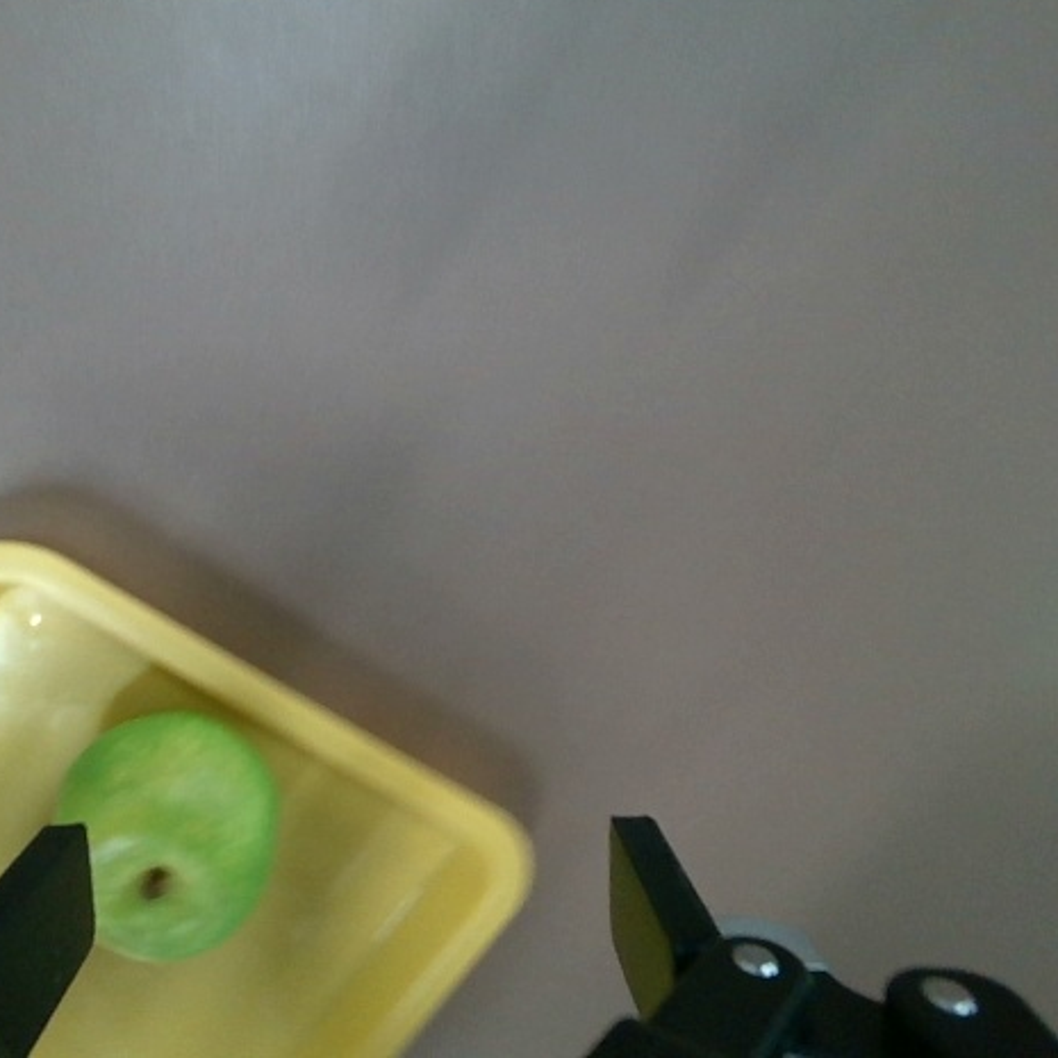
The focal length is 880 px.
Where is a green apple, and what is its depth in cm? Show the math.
Pixel: (174, 797)
Edge pixels: (139, 720), (215, 944)
Size in the image = √((215 - 139)² + (944 - 720)²) = 237 px
Actual size ≈ 7.9 cm
Distance from the camera = focal length · actual size / size in the image = 880 · 7.9 / 237 = 29.3 cm
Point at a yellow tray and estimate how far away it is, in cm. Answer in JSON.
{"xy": [7, 658], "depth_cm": 32.1}
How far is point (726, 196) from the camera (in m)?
0.322
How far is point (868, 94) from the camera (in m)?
0.320
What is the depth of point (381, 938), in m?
0.388
